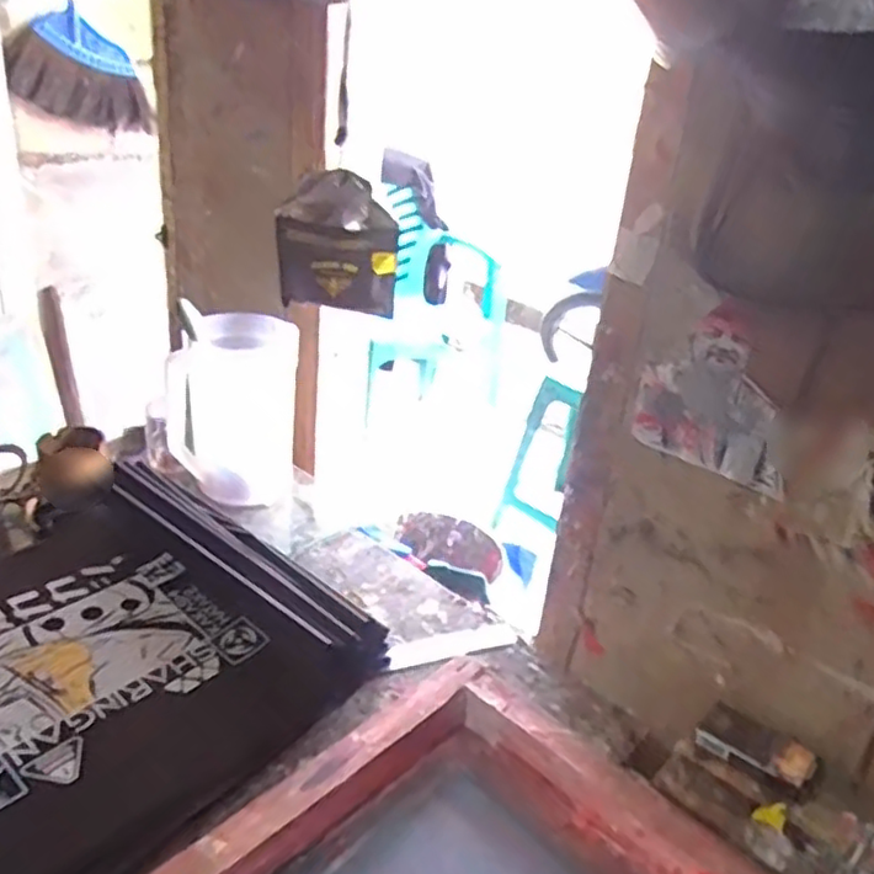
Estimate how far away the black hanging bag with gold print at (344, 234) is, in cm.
90.3
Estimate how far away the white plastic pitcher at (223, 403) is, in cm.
97.7
